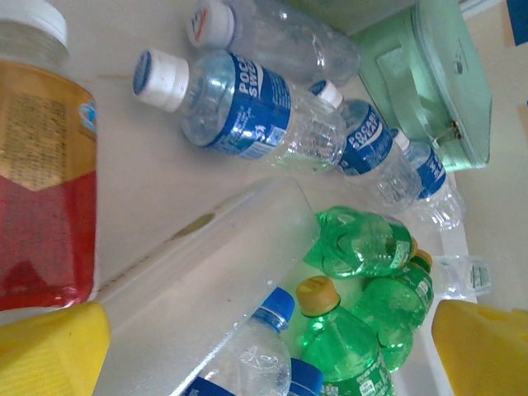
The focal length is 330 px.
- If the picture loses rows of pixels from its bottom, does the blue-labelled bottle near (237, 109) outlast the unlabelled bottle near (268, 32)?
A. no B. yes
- A.
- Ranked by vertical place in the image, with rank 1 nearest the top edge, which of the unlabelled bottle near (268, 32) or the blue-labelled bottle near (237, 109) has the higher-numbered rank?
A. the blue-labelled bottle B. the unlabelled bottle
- A.
